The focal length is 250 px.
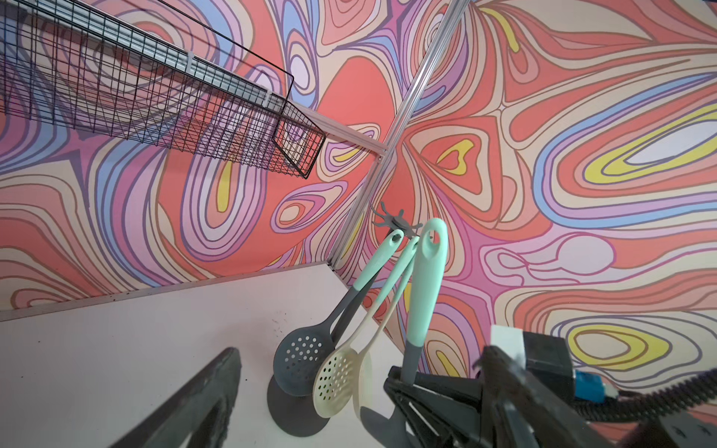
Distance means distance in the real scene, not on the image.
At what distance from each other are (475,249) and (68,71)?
0.841 meters

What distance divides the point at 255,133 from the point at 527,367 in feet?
1.932

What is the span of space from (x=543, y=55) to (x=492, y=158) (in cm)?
24.6

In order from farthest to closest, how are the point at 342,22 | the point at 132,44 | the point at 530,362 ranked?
the point at 342,22
the point at 132,44
the point at 530,362

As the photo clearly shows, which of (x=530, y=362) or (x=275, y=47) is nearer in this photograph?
(x=530, y=362)

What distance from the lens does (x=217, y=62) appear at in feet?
1.487

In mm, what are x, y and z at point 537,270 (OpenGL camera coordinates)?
(425, -112, -599)

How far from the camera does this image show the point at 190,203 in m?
0.546

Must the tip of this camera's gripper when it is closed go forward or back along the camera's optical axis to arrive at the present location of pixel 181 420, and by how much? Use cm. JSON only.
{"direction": "back", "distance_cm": 2.9}

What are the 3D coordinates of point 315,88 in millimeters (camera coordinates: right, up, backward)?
(-107, 299, -605)

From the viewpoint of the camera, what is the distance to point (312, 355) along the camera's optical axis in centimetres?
43.2

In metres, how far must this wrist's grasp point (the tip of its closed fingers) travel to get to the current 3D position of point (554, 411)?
0.059

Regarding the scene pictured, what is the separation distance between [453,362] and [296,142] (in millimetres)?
719

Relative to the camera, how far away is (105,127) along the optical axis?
396 mm

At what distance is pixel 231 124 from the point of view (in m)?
0.517

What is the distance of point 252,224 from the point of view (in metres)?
0.683

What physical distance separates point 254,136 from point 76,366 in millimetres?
472

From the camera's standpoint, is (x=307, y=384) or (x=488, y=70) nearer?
(x=307, y=384)

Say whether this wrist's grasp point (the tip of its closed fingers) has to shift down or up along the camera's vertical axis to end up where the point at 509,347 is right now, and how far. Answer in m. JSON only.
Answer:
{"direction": "down", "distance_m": 0.031}

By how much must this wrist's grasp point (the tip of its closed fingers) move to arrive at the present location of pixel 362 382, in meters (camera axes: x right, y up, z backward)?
(0.003, -0.200, -0.319)

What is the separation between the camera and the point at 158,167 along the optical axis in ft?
1.551

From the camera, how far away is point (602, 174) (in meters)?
0.532

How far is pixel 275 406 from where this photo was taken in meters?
0.472

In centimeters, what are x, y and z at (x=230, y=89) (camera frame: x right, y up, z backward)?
(-23.2, 21.9, -44.6)

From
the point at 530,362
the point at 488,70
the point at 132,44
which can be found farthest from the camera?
the point at 488,70

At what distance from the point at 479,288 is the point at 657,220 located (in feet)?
1.186
